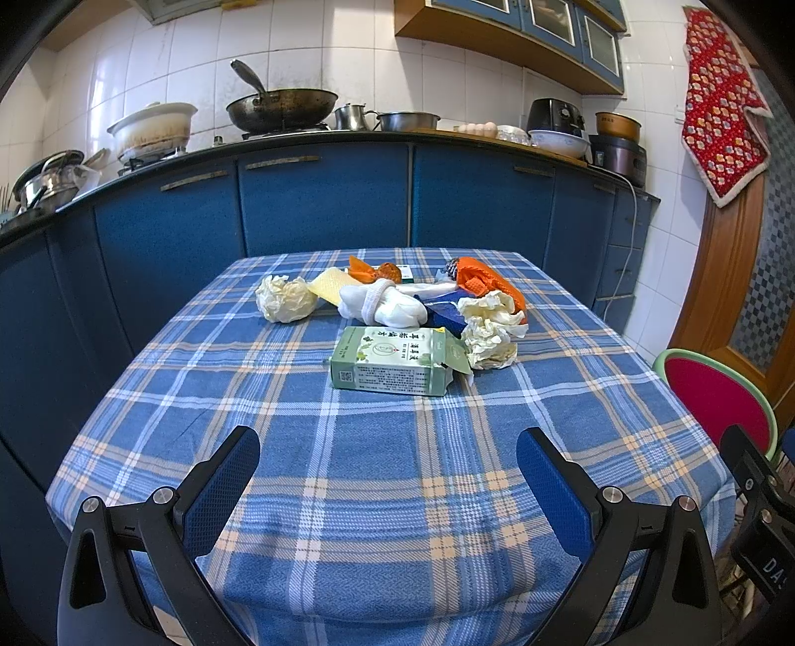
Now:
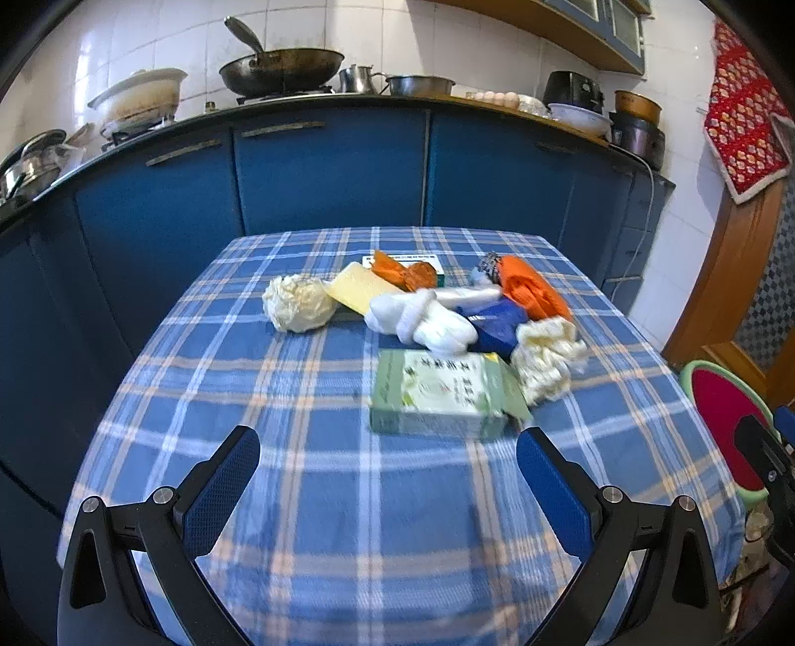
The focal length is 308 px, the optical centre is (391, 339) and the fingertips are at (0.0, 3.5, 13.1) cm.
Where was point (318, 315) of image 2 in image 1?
[300, 307]
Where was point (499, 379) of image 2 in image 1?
[443, 343]
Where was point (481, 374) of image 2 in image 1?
[429, 341]
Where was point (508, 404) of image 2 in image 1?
[447, 360]
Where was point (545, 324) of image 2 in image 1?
[485, 297]
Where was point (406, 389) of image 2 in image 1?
[361, 349]
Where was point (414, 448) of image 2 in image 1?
[368, 400]
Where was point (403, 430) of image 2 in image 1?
[359, 384]
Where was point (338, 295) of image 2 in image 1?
[317, 291]
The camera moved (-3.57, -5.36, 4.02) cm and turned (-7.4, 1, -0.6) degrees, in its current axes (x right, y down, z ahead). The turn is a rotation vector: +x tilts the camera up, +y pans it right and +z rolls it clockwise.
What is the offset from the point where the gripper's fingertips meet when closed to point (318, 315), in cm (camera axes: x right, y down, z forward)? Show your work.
Match in image 1: (300, 307)
Lens distortion: small
With the camera's turn undone = (300, 307) rotated by (7.4, -1, 0.6) degrees = (293, 265)
Disparity in y = 265 - 315 = -50 px
Pixels from centre = 265 - 339 = -74 px
Depth = (focal length · move down - pixels from centre · move ahead) / disparity = (308 · (-5.36) - (-74) · 4.02) / (-50) = (-1650.88 - (-297.48)) / (-50) = -1353.4 / (-50) = 27.1 cm
Right of the camera = (x - centre x) · depth / focal length = (318 - 391) · 27.1 / 308 = -6.4 cm
Down from the camera = (y - centre y) · depth / focal length = (315 - 339) · 27.1 / 308 = -2.1 cm
Offset = (right, down, depth) - fingertips = (-6.4, -2.1, 27.1) - (0.0, 3.5, 13.1) = (-6.4, -5.6, 14.0) cm
Would closing now pinch that exact spot? no
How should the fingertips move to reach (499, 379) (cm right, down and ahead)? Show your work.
Match in image 1: (443, 343)
Lens distortion: small
With the camera's turn undone = (443, 343) rotated by (7.4, -1, 0.6) degrees = (438, 304)
Disparity in y = 304 - 379 = -75 px
Pixels from centre = 304 - 339 = -35 px
Depth = (focal length · move down - pixels from centre · move ahead) / disparity = (308 · (-5.36) - (-35) · 4.02) / (-75) = (-1650.88 - (-140.7)) / (-75) = -1510.18 / (-75) = 20.1 cm
Right of the camera ≈ 7.4 cm
Down from the camera ≈ 2.8 cm
Offset = (right, down, depth) - fingertips = (7.4, 2.8, 20.1) - (0.0, 3.5, 13.1) = (7.4, -0.7, 7.0) cm
Would closing now pinch that exact spot? no
